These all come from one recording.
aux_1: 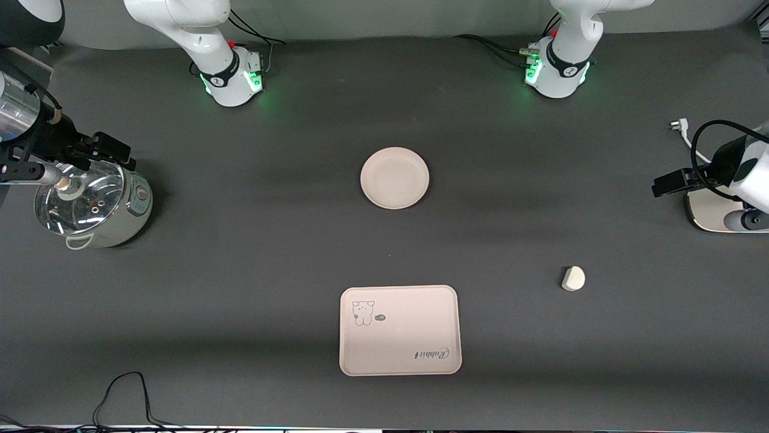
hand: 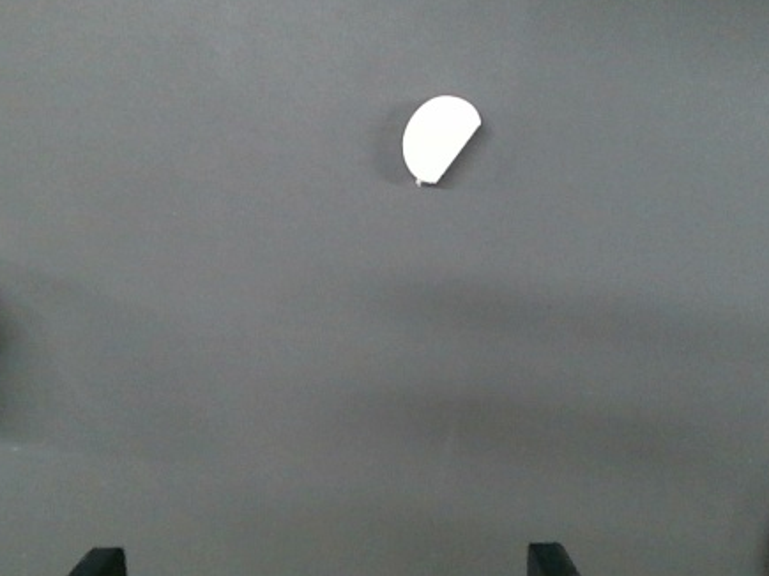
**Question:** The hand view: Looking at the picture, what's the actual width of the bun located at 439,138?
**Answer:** Roughly 1.8 inches.

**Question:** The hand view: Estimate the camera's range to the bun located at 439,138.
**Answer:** I'd estimate 19.4 inches.

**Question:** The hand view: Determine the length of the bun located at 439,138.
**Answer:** 2.6 inches end to end.

